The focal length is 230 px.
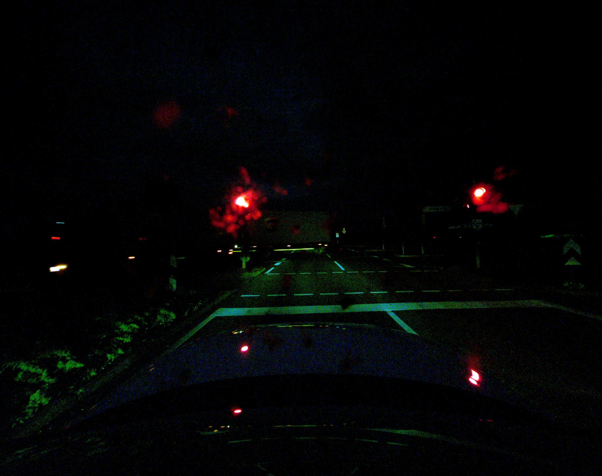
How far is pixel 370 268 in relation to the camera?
10751 mm

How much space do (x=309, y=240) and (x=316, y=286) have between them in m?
13.1

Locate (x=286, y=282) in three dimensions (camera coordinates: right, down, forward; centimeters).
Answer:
(-65, 158, 785)

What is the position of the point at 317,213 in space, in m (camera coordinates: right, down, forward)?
(1.11, -2.13, 20.56)

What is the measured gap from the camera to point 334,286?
6.98m

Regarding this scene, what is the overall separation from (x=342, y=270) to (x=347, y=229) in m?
36.0

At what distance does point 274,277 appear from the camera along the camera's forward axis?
898cm

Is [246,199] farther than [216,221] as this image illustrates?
No

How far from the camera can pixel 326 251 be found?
2486 centimetres

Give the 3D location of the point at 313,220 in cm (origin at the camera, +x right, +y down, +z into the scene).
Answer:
(75, -142, 2040)

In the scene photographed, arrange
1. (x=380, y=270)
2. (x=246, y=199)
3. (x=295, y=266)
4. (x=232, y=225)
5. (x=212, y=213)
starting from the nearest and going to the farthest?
1. (x=380, y=270)
2. (x=246, y=199)
3. (x=295, y=266)
4. (x=212, y=213)
5. (x=232, y=225)

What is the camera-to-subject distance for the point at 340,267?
11.5m

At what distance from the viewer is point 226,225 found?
55.9 ft

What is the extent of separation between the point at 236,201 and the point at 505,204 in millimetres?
12173

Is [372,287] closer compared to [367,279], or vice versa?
[372,287]

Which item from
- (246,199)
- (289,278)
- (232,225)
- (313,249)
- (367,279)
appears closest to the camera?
(367,279)

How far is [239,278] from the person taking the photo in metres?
8.82

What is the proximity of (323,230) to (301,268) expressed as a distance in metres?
9.54

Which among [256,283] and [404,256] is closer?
[256,283]

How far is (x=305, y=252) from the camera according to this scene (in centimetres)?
2491

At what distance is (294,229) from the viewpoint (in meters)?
19.8

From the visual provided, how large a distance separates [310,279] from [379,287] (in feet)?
8.43

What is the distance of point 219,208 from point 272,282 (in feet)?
36.2
